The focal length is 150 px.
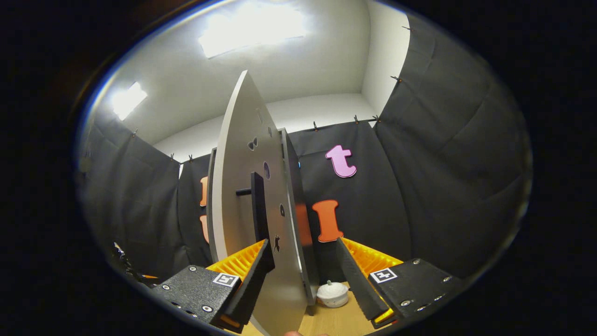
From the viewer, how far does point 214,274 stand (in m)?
0.053

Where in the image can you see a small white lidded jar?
(331, 294)
